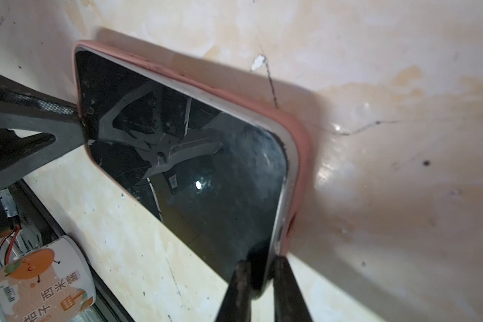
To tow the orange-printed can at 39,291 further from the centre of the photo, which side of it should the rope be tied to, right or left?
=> Left
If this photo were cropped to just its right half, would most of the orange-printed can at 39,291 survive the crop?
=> No
